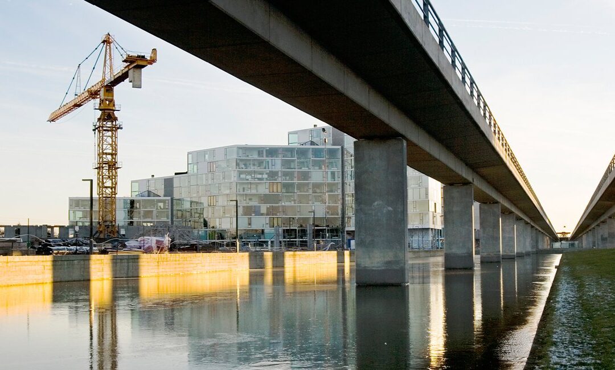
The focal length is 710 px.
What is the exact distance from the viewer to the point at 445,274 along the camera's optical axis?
132ft

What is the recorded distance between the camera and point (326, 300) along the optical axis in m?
21.3

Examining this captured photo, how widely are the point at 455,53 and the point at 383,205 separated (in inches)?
258

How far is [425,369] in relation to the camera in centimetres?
927

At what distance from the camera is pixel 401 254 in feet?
91.2

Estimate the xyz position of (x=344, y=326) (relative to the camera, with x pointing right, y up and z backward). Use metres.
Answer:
(0.76, -2.89, -14.41)

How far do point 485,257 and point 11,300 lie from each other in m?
51.8

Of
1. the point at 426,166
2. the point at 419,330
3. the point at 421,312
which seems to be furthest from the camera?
the point at 426,166

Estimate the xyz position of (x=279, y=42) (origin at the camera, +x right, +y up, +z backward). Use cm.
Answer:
(-65, 329, -1627)

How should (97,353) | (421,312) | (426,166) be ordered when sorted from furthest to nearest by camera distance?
(426,166)
(421,312)
(97,353)

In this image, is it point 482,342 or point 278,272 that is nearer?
point 482,342

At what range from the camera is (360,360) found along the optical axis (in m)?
10.1

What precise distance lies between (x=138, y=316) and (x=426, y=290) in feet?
40.6

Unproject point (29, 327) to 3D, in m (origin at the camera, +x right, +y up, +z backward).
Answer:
(-5.81, -2.97, -14.74)

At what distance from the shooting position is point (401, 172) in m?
28.0

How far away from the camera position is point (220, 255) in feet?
156

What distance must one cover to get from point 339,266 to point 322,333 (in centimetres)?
4674

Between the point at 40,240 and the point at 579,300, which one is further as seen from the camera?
the point at 40,240

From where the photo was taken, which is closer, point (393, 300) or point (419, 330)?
point (419, 330)

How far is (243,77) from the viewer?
18.5m

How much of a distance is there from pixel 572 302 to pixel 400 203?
11.4 m

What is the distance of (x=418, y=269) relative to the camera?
4888 centimetres

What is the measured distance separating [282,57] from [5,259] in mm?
18245
